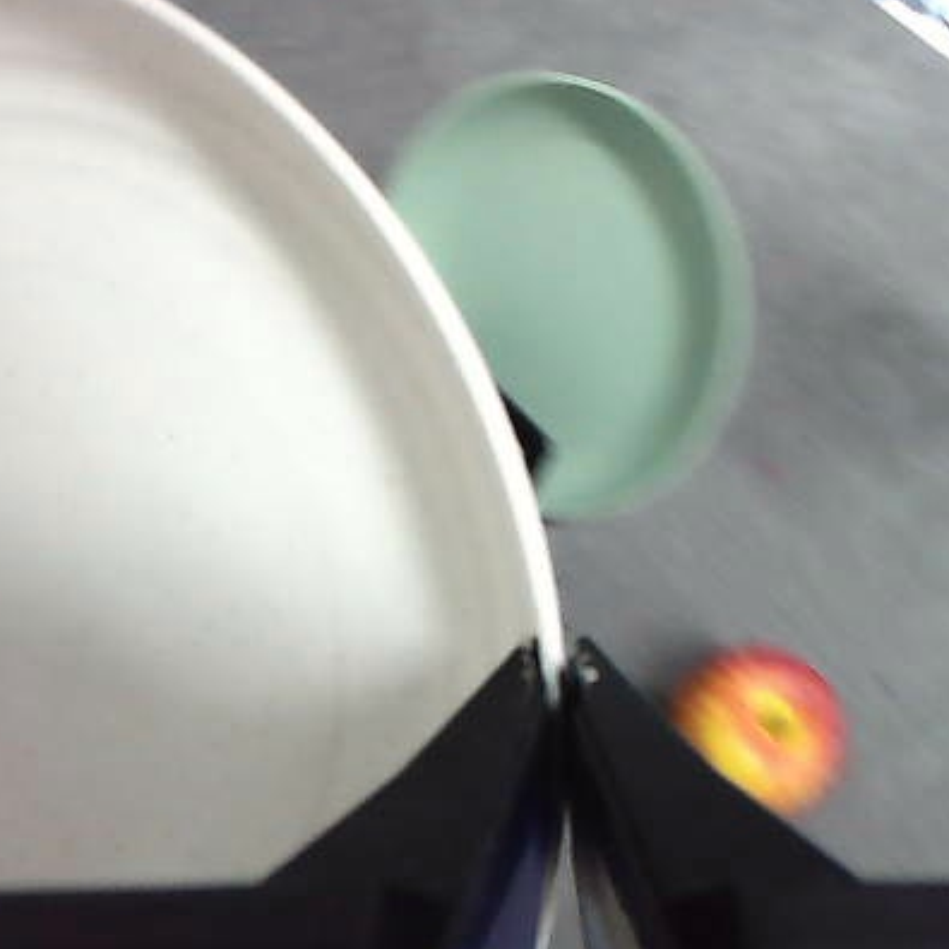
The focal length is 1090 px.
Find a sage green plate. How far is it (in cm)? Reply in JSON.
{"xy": [577, 231], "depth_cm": 50.1}
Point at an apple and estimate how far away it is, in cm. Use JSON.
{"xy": [760, 712], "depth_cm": 47.4}
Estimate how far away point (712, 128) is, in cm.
78.4
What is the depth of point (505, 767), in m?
0.097
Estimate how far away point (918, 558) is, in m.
0.600
